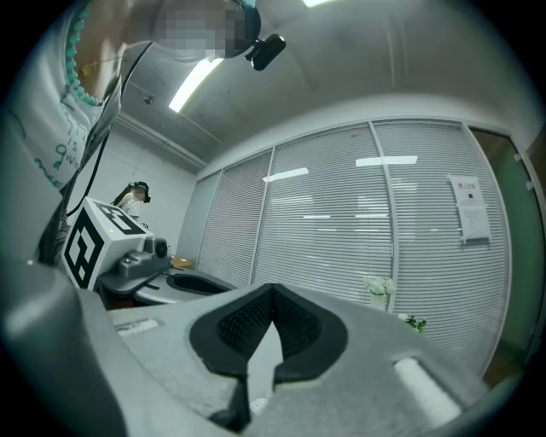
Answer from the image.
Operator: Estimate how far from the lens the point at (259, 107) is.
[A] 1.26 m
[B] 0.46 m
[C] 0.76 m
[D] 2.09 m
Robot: [D]
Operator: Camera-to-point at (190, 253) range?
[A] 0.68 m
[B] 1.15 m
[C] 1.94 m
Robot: [C]
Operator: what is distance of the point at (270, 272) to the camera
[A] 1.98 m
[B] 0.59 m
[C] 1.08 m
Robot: [C]
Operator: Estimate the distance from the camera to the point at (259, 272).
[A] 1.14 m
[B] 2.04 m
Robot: [A]
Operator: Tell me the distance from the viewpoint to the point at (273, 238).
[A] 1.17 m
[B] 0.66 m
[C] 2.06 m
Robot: [A]
